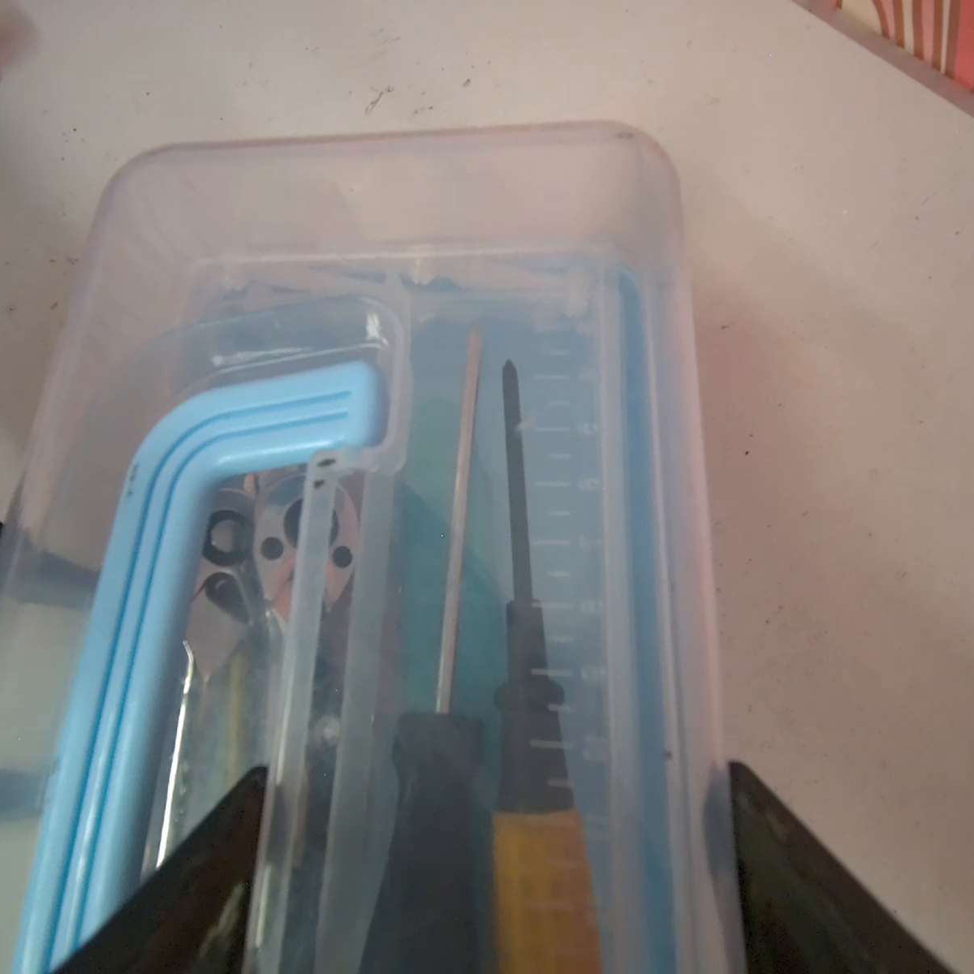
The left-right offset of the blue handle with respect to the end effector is 4.7 centimeters to the left.
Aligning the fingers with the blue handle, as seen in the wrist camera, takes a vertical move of 4.6 centimeters up.
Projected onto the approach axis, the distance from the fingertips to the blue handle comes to 4.5 centimeters.
